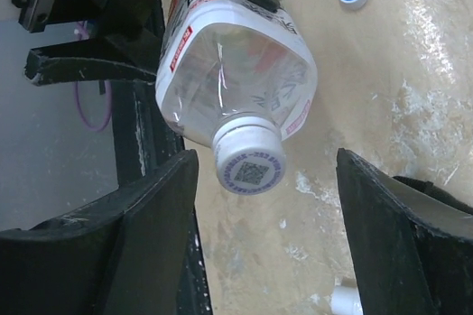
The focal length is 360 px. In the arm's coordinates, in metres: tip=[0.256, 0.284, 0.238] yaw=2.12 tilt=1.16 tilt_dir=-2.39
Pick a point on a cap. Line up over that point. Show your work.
Cap: pixel (248, 152)
Where the gripper would land: (265, 157)
Gap right in the image: about -0.003 m
Gap up in the image: about 0.002 m
Image right, in the arm's axes = (cos(yaw), sin(yaw)) = (cos(2.12), sin(2.12)) = (-0.522, 0.853)
Image up, in the arm's axes = (-sin(yaw), cos(yaw)) = (-0.853, -0.522)
Move = gap right * image right + gap up * image up = -0.003 * (-0.522, 0.853) + 0.002 * (-0.853, -0.522) = (0.000, -0.004) m
Target = tip + move = (0.256, 0.284) + (0.000, -0.004) = (0.256, 0.280) m
Distance to move = sqrt(0.000^2 + (-0.004)^2) = 0.004 m
Lined up before moving (within 0.02 m)? 0.004 < 0.02, so yes
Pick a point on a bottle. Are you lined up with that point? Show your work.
Bottle: pixel (236, 79)
Where the gripper would land: (265, 157)
Gap right in the image: about -0.016 m
Gap up in the image: about 0.038 m
Image right, in the arm's axes = (cos(yaw), sin(yaw)) = (cos(2.12), sin(2.12)) = (-0.522, 0.853)
Image up, in the arm's axes = (-sin(yaw), cos(yaw)) = (-0.853, -0.522)
Move = gap right * image right + gap up * image up = -0.016 * (-0.522, 0.853) + 0.038 * (-0.853, -0.522) = (-0.024, -0.033) m
Target = tip + move = (0.256, 0.284) + (-0.024, -0.033) = (0.232, 0.251) m
Distance to move = sqrt((-0.024)^2 + (-0.033)^2) = 0.041 m
Lined up (within 0.02 m)? 0.041 >= 0.02, so no
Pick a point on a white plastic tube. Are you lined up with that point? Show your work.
White plastic tube: pixel (347, 307)
Where the gripper would land: (265, 157)
Gap right in the image: about -0.017 m (measured in the arm's xy plane; from this camera angle, the point appears right of the landing spot)
Gap up in the image: about -0.109 m
Image right, in the arm's axes = (cos(yaw), sin(yaw)) = (cos(2.12), sin(2.12)) = (-0.522, 0.853)
Image up, in the arm's axes = (-sin(yaw), cos(yaw)) = (-0.853, -0.522)
Move = gap right * image right + gap up * image up = -0.017 * (-0.522, 0.853) + (-0.109) * (-0.853, -0.522) = (0.102, 0.042) m
Target = tip + move = (0.256, 0.284) + (0.102, 0.042) = (0.358, 0.326) m
Distance to move = sqrt(0.102^2 + 0.042^2) = 0.110 m
Lined up (within 0.02 m)? 0.110 >= 0.02, so no
